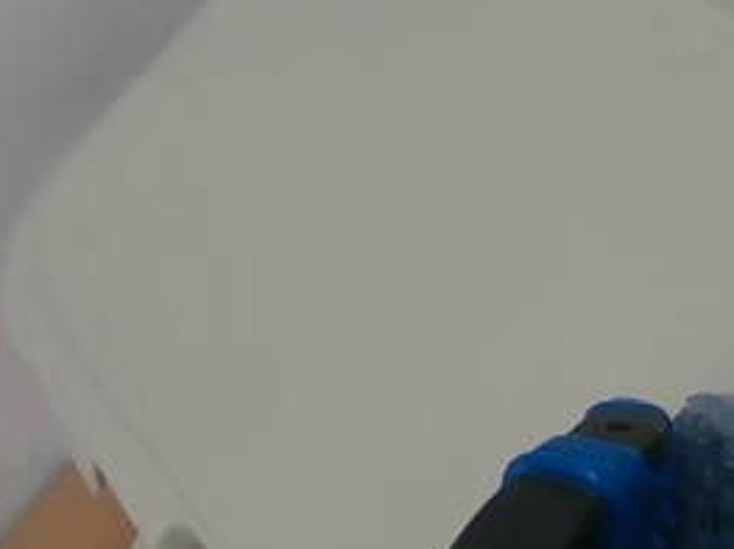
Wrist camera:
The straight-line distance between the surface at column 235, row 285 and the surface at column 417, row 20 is 12.7 centimeters.
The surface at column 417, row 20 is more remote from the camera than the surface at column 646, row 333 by 13.2 centimeters.
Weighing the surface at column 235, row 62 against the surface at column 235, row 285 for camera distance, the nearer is the surface at column 235, row 285.
